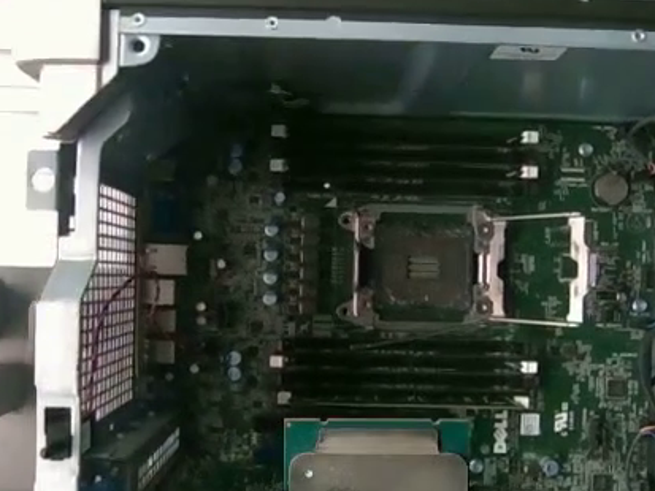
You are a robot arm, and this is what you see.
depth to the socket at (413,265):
0.38 m
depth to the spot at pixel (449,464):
0.14 m
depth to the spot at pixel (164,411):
0.36 m
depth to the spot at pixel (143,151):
0.31 m
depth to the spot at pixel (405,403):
0.38 m
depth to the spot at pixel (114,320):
0.31 m
